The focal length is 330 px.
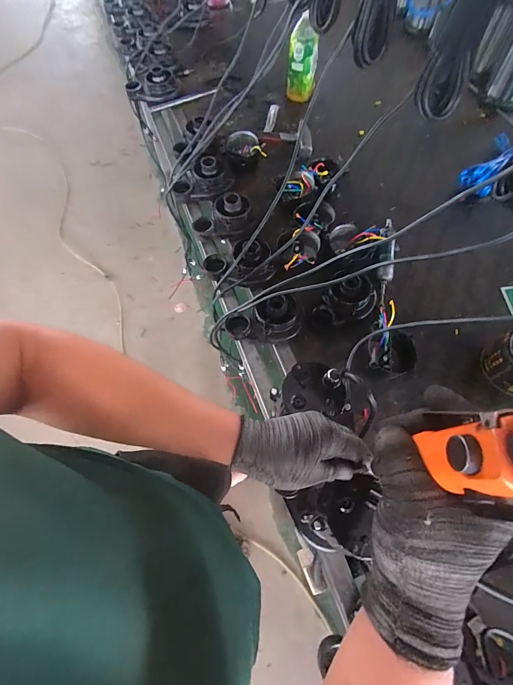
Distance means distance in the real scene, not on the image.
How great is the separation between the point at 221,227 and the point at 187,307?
87.6 cm

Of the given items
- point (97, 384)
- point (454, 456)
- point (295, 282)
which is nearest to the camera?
point (454, 456)

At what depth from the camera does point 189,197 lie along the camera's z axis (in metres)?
0.88

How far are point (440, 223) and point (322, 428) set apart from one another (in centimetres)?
82.7

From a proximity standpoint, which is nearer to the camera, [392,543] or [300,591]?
[392,543]

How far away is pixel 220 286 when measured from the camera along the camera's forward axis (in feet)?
2.56

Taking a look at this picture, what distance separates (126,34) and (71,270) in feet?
3.48

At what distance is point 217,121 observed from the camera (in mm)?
830

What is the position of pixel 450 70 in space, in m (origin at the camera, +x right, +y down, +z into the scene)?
(0.270, -0.378, 0.464)

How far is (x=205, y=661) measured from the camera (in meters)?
0.25

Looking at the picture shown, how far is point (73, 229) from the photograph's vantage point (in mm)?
1851

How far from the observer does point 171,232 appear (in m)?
1.90

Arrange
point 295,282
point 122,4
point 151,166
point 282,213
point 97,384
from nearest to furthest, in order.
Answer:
point 97,384, point 295,282, point 282,213, point 122,4, point 151,166

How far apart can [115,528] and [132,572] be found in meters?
0.03

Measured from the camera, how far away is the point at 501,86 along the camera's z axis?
97.4cm

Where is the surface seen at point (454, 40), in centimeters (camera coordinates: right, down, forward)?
(25.6, -38.9, 43.0)

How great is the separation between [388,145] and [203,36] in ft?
2.67

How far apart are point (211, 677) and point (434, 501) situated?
215 mm

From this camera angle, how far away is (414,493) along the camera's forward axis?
198 mm

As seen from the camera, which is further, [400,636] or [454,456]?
[400,636]

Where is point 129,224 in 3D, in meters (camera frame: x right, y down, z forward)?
(-0.718, -0.665, 1.883)

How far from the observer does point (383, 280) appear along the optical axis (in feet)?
2.45

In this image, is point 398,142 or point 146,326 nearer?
point 398,142
